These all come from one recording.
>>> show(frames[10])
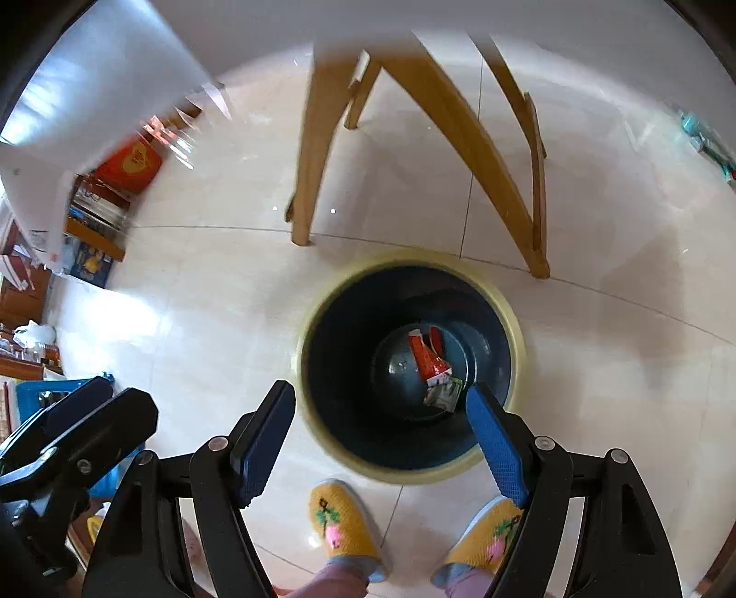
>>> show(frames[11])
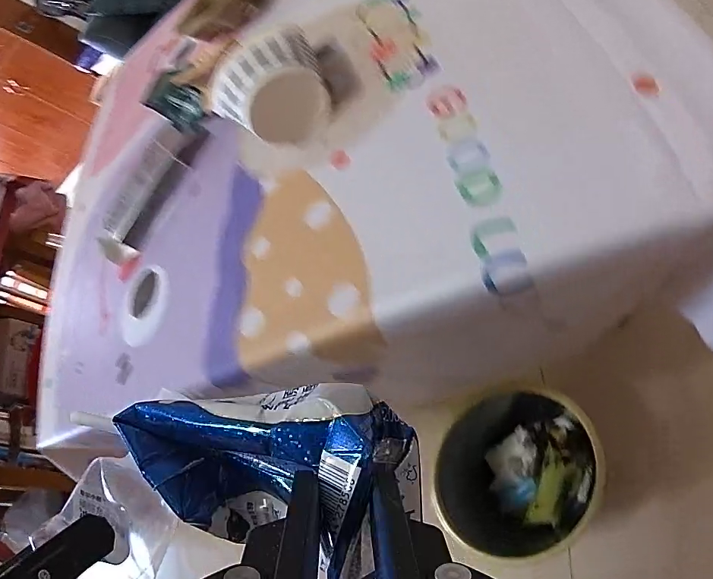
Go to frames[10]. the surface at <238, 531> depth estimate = 49 millimeters
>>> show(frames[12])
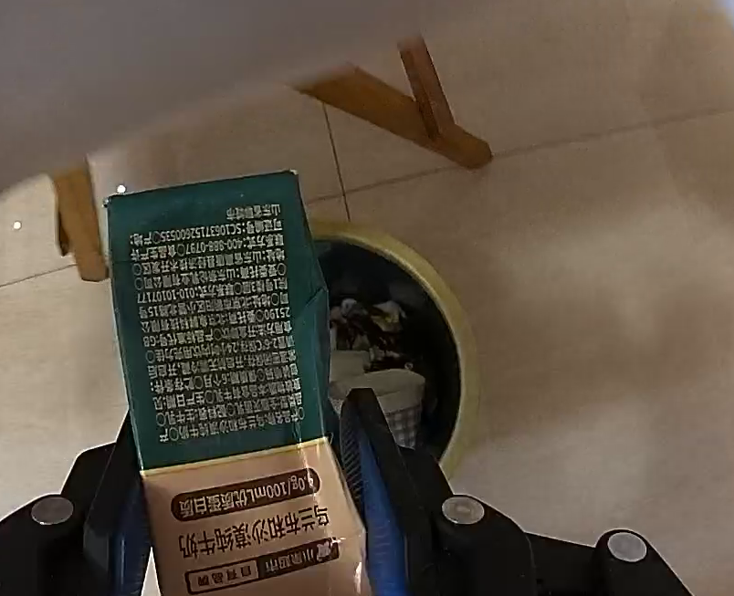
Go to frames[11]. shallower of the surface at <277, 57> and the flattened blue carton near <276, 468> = the flattened blue carton near <276, 468>
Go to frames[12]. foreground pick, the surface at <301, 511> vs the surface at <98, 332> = the surface at <301, 511>
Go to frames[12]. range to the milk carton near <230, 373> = 95 millimeters
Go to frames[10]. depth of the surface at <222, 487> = 65 millimeters
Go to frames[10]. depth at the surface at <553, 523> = 44 millimeters
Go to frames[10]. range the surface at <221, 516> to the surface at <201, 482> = 17 millimeters
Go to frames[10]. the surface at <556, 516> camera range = 46 millimeters
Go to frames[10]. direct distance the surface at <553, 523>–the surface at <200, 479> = 101 millimeters
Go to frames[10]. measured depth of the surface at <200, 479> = 65 millimeters
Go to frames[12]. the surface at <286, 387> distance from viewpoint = 98 millimeters
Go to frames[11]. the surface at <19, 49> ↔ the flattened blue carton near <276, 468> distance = 3317 millimeters
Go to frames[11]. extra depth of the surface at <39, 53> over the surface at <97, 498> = 1986 millimeters
